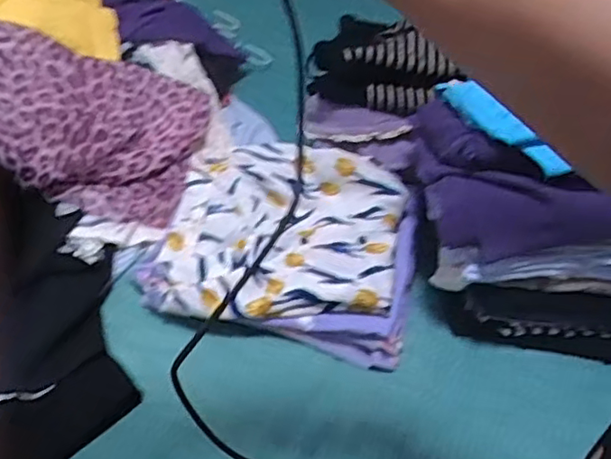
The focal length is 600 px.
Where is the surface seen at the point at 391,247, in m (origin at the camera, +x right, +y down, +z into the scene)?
(0.105, 0.021, 0.737)

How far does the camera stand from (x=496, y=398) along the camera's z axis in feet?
2.262

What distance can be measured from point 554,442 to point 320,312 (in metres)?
0.290

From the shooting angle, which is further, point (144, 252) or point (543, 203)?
point (144, 252)

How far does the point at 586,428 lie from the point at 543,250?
0.201 m

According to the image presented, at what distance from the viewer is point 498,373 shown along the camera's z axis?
71.3 cm

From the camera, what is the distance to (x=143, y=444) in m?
0.653

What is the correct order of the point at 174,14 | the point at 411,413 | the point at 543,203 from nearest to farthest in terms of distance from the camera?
1. the point at 543,203
2. the point at 411,413
3. the point at 174,14

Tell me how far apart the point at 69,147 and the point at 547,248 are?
63.7cm

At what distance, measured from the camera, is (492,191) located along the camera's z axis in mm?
628

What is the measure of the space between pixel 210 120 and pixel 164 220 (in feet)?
0.736

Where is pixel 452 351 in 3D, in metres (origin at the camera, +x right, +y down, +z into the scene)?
(0.178, 0.148, 0.731)

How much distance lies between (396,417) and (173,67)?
0.678 metres

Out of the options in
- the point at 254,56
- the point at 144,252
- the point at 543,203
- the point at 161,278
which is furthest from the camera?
the point at 254,56

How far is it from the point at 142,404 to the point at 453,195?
416mm

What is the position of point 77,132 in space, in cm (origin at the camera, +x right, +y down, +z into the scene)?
(-32.0, -13.6, 84.8)

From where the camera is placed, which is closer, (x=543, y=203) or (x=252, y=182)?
(x=543, y=203)

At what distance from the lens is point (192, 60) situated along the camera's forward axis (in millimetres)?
1032

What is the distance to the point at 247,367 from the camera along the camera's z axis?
71.6 centimetres

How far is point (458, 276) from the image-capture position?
69.7 cm

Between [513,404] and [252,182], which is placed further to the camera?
[252,182]

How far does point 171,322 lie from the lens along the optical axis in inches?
30.21

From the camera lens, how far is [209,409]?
0.669 metres
